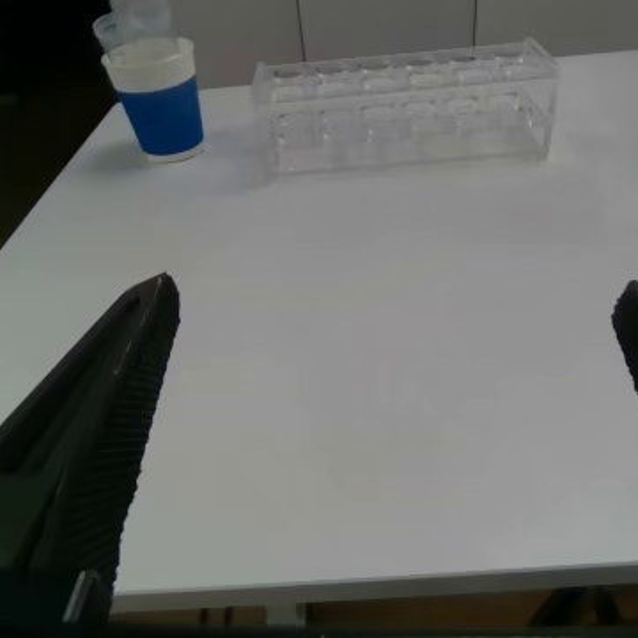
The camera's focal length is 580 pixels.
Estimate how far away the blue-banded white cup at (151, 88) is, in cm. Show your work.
Actual size ~ 9.9 cm
Opposite edges: (145, 42), (160, 159)
Size in the image = sqrt((160 - 145)**2 + (159 - 42)**2) = 118 px
Depth = focal length * actual size / size in the image = 580 * 9.9 / 118 = 48.7 cm
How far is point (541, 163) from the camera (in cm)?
46.7
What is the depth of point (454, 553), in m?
0.230
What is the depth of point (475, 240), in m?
0.395
